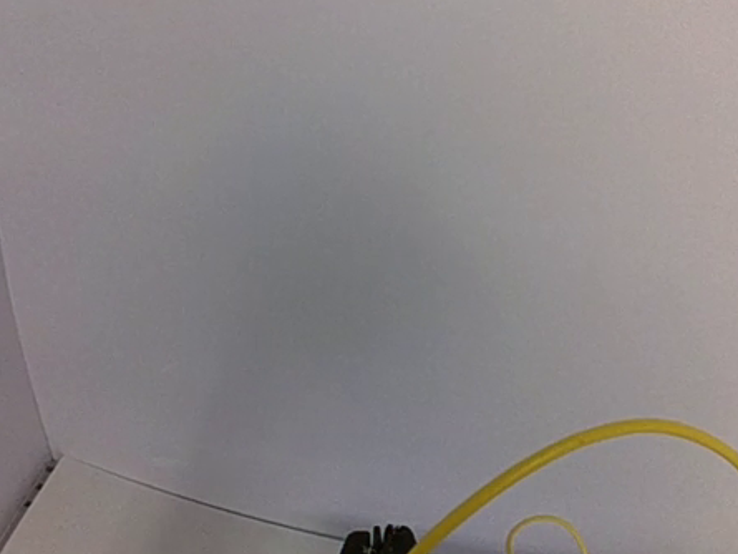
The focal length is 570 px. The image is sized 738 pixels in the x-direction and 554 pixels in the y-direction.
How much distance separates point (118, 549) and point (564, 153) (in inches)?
22.98

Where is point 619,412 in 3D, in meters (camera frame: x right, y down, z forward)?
(0.223, 0.122, 0.462)

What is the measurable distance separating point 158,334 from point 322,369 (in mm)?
153

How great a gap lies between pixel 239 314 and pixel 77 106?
8.42 inches

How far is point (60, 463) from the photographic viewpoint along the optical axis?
604 mm

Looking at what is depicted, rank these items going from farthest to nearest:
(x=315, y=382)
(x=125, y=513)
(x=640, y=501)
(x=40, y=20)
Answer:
(x=125, y=513) → (x=640, y=501) → (x=315, y=382) → (x=40, y=20)

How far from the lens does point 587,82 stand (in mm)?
330

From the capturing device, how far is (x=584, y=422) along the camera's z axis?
1.551 ft

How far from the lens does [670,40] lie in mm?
305

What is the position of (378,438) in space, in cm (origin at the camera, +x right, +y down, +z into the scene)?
(0.9, 15.1, 51.3)

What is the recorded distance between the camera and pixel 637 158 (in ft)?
1.147

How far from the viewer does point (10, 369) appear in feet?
1.674

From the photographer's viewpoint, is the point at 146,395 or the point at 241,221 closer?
the point at 241,221

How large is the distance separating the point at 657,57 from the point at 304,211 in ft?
0.876

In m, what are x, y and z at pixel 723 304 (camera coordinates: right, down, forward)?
(0.286, 0.023, 0.395)

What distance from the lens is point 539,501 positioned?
53.6 cm

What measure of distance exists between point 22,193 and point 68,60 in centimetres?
13.5

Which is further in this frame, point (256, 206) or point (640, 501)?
point (640, 501)

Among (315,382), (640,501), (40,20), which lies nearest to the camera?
(40,20)

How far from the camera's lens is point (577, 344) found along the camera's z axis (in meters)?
0.432

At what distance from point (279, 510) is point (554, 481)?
0.301 meters

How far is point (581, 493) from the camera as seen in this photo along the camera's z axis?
523 millimetres

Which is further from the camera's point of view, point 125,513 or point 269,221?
point 125,513
